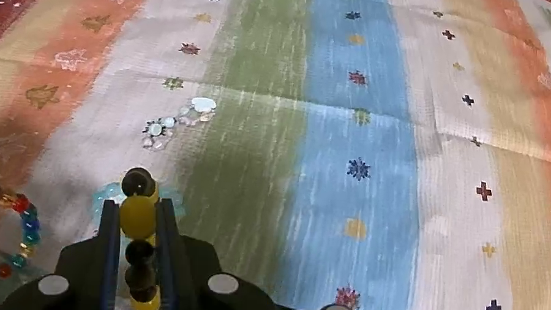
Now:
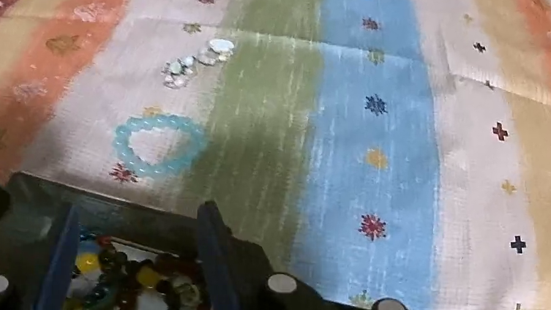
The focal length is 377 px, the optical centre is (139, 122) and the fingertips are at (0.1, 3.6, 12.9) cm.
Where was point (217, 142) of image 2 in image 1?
[194, 211]
